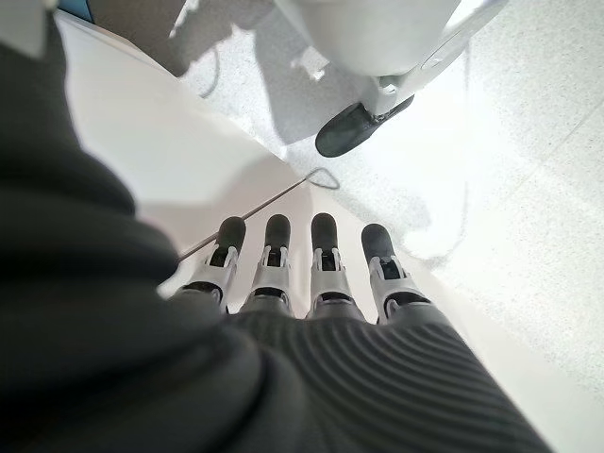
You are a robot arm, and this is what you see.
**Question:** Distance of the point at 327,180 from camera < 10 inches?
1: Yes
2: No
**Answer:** 2

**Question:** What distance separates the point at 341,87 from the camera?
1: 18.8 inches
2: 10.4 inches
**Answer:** 1

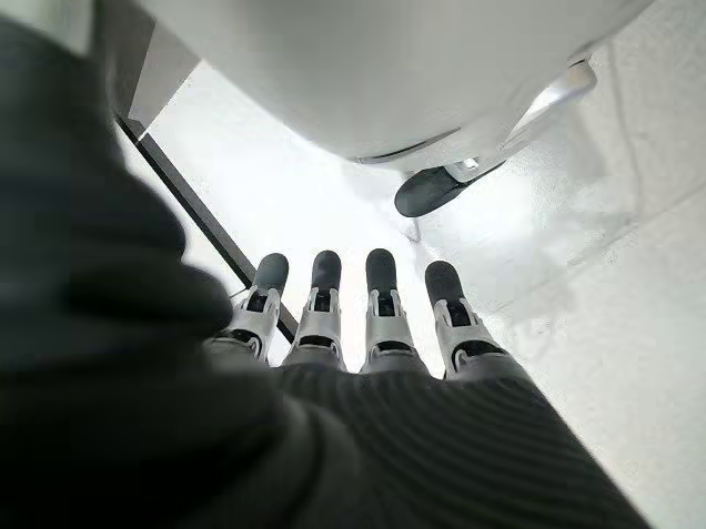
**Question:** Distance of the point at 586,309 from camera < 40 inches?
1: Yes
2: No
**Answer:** 1

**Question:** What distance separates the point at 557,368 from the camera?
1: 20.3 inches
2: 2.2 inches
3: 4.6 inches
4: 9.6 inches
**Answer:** 1

